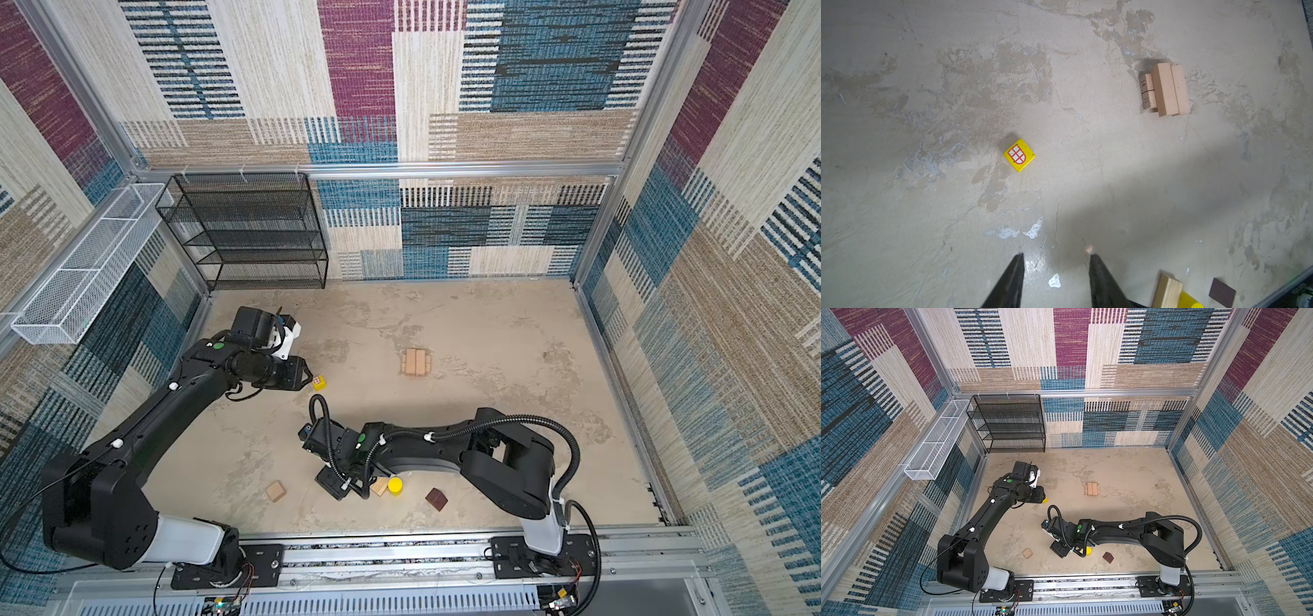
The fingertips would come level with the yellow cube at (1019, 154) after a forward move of 12.5 cm.
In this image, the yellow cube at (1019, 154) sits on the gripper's left.
